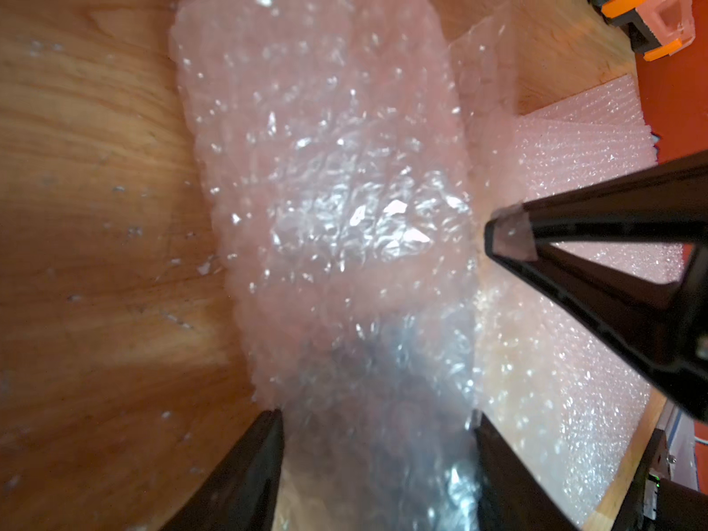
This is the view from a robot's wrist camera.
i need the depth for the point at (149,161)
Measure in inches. 3.7in
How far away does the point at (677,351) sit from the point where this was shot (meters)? 0.083m
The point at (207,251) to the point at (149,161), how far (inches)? 1.2in
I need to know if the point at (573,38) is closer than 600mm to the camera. Yes
